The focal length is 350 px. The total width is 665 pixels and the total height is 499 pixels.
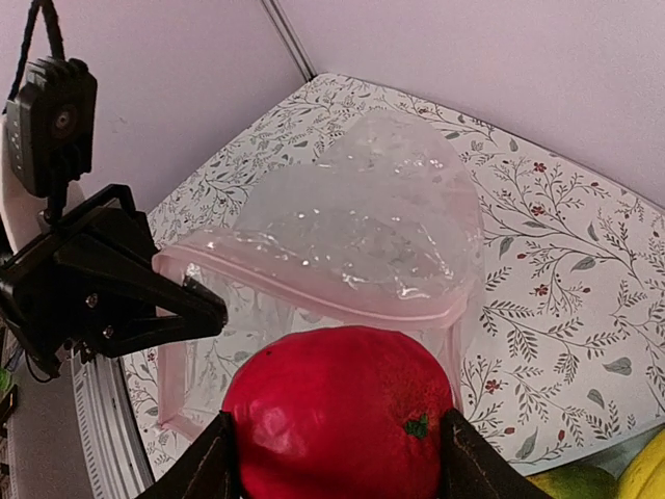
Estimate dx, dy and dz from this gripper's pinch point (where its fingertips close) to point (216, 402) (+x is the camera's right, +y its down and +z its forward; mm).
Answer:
(-149, 144, 309)

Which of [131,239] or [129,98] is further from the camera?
[129,98]

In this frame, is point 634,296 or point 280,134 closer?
point 634,296

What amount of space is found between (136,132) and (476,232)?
0.726 m

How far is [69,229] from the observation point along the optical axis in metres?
0.136

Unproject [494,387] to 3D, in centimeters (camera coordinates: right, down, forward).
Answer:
(15.2, 13.2, 29.4)

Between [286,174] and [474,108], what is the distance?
33.5 centimetres

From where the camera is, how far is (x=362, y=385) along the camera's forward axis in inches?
3.15

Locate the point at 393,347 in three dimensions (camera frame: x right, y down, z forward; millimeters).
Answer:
(16, 27, 92)

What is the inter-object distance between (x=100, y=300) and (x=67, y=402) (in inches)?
24.83

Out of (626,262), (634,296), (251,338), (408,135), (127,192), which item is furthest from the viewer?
(408,135)

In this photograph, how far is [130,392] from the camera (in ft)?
1.535

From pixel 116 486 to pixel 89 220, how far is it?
0.481 metres

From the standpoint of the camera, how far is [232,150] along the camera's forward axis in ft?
2.484

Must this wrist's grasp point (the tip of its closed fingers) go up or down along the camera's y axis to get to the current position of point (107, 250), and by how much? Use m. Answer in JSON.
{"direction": "up", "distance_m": 0.051}

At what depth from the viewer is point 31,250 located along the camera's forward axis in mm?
122

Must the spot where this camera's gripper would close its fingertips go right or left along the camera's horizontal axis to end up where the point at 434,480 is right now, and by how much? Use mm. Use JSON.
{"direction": "right", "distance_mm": 25}

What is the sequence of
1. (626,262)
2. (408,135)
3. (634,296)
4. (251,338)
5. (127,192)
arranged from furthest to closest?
(408,135) > (251,338) > (626,262) > (634,296) > (127,192)

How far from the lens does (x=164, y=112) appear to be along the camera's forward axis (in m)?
0.710

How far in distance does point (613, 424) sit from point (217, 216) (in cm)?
65.4

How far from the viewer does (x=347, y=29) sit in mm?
606

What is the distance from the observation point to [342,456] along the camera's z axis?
69mm

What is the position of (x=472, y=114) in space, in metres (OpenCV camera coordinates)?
(0.228, -0.217, 0.525)

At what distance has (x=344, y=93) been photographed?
709 mm

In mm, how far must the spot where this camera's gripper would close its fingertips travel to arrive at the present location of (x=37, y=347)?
148

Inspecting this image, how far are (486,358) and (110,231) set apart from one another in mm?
327

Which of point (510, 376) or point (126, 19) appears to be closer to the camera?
point (510, 376)
